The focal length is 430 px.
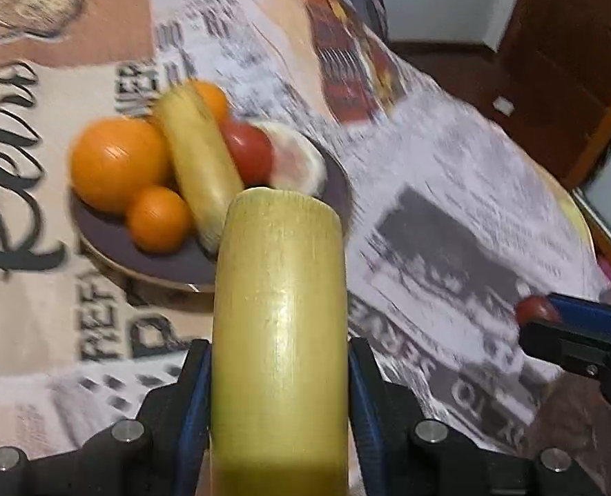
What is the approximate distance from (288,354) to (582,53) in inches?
84.28

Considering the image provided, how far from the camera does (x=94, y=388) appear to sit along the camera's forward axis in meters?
0.19

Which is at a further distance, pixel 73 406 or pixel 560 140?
pixel 560 140

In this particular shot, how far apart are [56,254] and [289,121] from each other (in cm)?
22.1

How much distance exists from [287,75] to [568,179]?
1215mm

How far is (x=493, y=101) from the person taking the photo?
1.73 metres

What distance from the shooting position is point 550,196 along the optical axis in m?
0.37

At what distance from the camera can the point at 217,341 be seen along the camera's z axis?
0.10 m

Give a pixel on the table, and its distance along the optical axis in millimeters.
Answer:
(475,183), 353 millimeters

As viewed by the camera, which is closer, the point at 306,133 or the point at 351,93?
the point at 306,133

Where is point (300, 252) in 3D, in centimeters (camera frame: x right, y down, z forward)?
(-0.1, 0.1, 10.9)

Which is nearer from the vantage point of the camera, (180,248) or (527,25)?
(180,248)

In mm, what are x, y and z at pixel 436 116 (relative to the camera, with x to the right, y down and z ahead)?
(135, -133, 404)

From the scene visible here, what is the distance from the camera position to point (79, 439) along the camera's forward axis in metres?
0.17

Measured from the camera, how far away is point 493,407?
0.741 feet

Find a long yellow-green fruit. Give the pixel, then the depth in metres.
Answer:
(279, 350), 0.097 metres

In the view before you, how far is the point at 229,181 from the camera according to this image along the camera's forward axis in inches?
9.32

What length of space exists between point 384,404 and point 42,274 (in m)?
0.22

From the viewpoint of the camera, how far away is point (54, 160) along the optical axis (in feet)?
0.95
